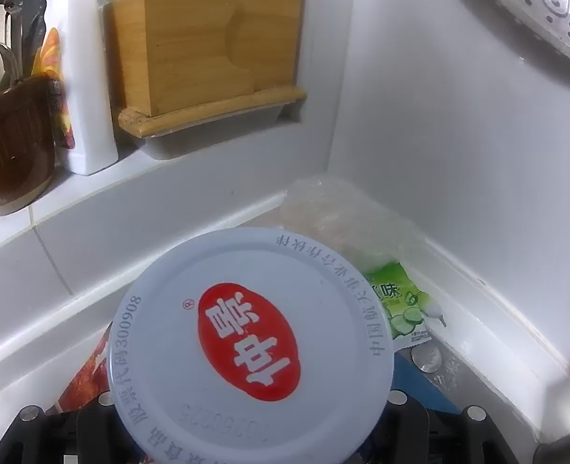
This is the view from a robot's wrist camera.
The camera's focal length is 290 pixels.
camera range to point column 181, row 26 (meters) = 0.152
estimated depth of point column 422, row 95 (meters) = 0.256
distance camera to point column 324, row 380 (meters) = 0.068
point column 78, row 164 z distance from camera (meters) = 0.184
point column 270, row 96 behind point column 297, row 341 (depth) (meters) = 0.176
